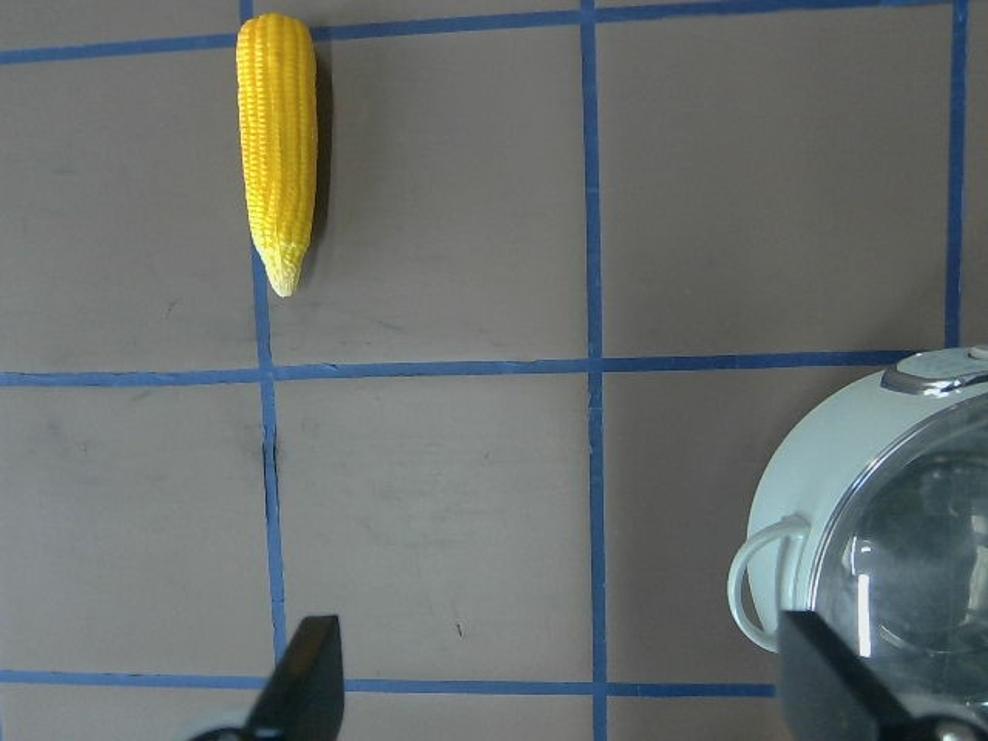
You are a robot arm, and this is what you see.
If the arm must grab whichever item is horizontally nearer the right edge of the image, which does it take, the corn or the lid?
the lid

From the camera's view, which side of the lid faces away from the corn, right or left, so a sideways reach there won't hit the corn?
right

